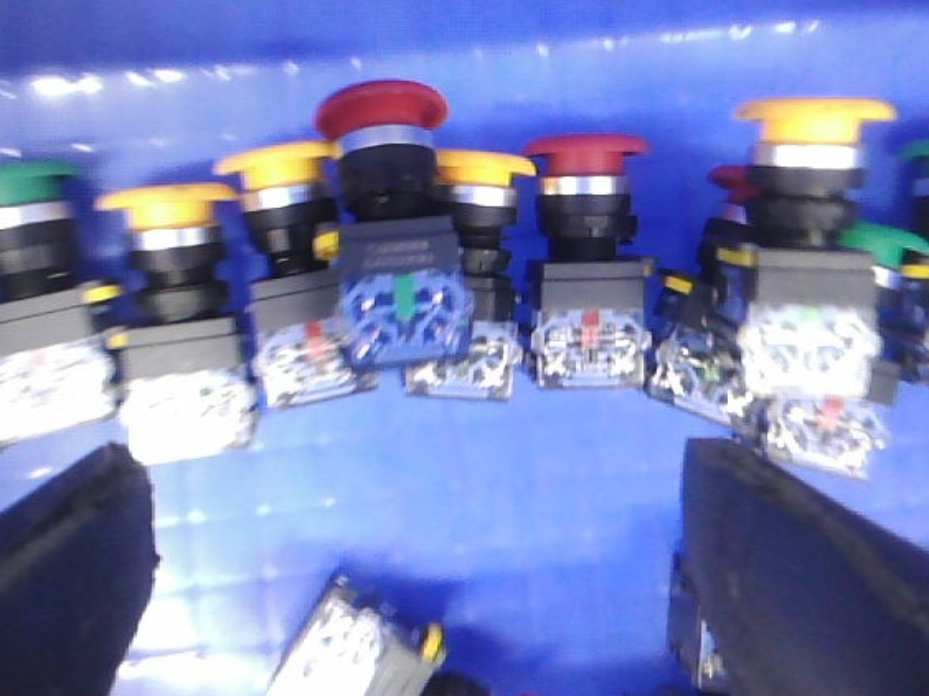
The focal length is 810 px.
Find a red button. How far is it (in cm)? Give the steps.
Location: (381, 112)
Edge pixels: (316, 115), (446, 100)
Apparent span = sqrt((446 - 316)^2 + (115 - 100)^2) = 131 px
Physical span: about 3.7 cm
Distance from the camera = focal length * physical span / apparent span = 810 * 3.7 / 131 = 22.9 cm
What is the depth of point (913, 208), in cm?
26.9
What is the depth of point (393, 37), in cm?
27.1
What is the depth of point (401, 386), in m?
0.270
